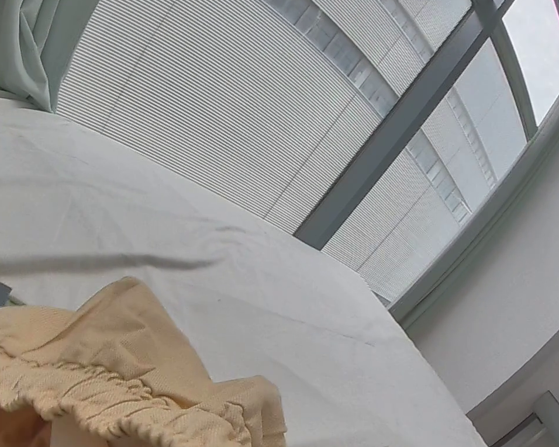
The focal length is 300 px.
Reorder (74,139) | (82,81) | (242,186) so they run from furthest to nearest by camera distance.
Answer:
(242,186)
(82,81)
(74,139)

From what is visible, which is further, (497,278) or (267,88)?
(497,278)

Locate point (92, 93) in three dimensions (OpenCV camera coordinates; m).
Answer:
(-0.595, -0.464, 0.886)

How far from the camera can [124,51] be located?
88.0 centimetres

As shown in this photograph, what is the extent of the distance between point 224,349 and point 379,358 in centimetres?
57.4

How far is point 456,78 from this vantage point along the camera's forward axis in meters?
1.400

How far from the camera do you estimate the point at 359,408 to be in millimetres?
486

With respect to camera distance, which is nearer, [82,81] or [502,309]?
[82,81]

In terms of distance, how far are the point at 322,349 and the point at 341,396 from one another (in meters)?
0.123

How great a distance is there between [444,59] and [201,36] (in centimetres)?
116.4

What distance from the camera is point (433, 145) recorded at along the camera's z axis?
157.5cm

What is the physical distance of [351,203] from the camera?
4.916ft

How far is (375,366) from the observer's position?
0.722 m

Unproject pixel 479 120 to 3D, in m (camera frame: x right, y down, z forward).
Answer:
(1.159, -0.639, 1.641)

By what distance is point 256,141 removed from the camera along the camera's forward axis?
4.145 ft

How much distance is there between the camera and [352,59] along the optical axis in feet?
4.171

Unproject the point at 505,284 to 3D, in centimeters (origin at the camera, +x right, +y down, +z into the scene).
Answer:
(149.8, 31.7, 175.6)

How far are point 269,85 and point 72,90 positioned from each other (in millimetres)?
705

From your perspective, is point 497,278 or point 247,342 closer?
point 247,342

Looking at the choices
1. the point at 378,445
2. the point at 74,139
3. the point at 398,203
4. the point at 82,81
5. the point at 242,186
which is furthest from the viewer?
the point at 398,203

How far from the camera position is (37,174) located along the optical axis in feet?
1.467

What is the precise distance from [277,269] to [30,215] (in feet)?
2.056

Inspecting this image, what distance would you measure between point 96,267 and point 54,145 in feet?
1.473
